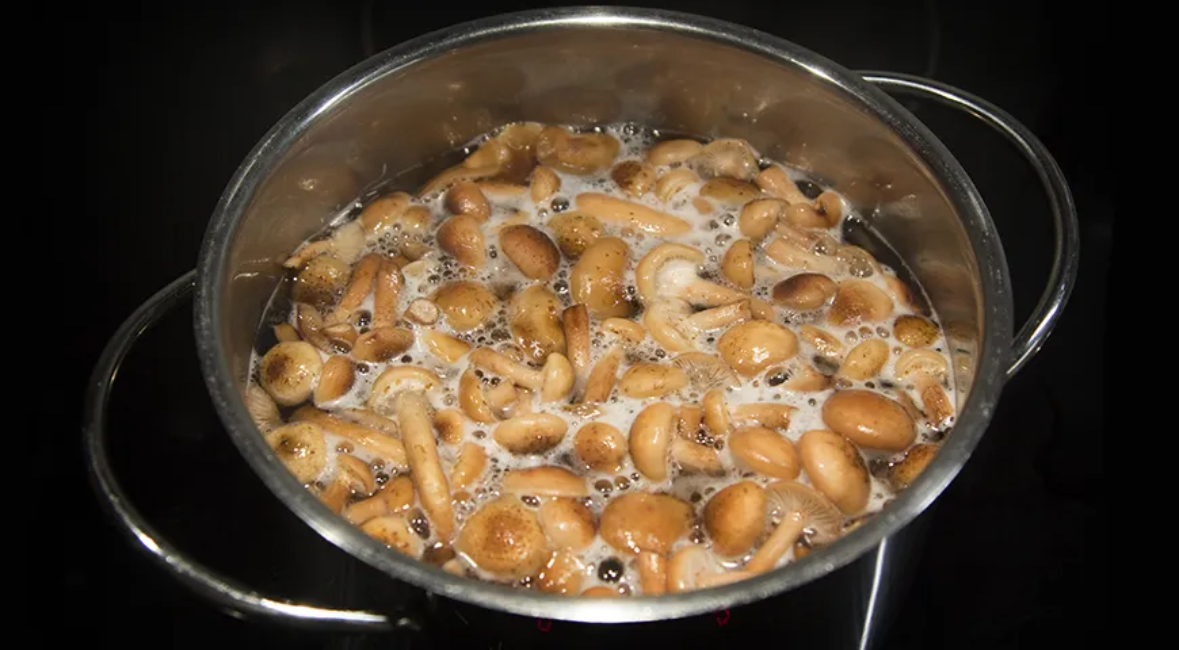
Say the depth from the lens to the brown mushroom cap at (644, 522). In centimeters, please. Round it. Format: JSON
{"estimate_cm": 44}
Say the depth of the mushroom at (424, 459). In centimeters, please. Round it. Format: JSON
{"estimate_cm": 46}
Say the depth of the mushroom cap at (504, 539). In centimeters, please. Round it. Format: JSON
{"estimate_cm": 44}
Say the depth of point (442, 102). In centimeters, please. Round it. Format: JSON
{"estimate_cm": 54}
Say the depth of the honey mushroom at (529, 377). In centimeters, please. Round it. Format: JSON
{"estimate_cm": 48}
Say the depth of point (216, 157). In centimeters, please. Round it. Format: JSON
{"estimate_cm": 61}
